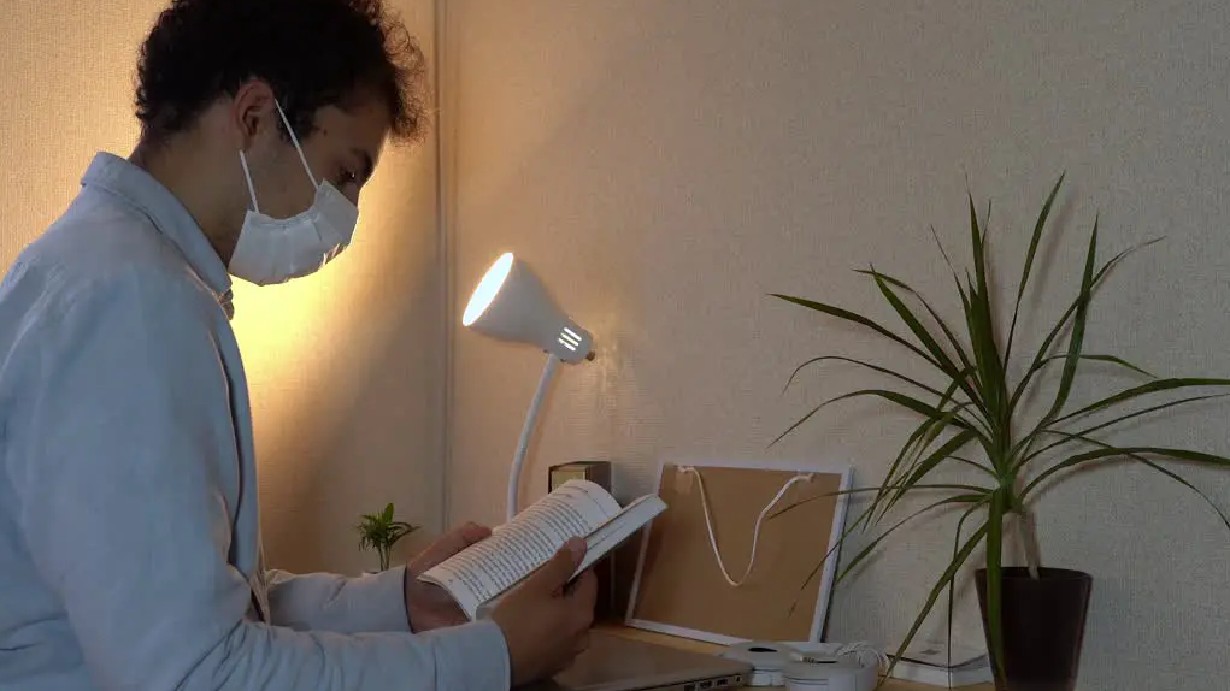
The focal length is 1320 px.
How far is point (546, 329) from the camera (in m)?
1.94
